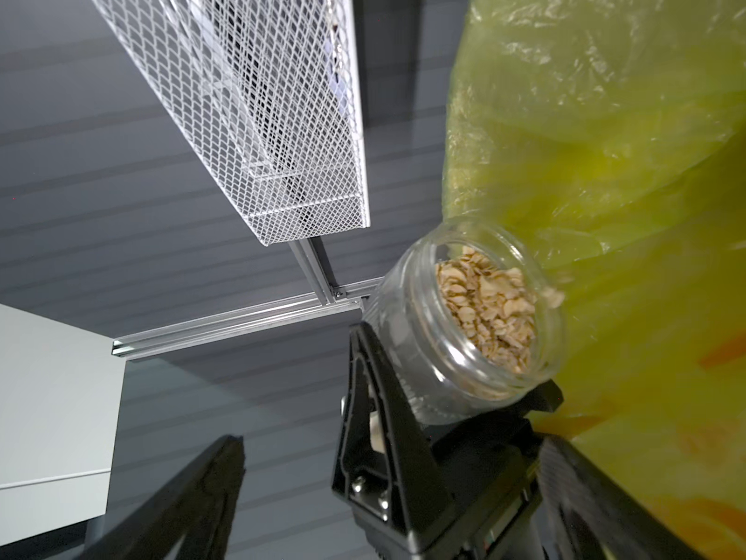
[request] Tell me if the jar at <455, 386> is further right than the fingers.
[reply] yes
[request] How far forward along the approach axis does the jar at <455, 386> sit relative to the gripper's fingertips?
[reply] 0.027 m
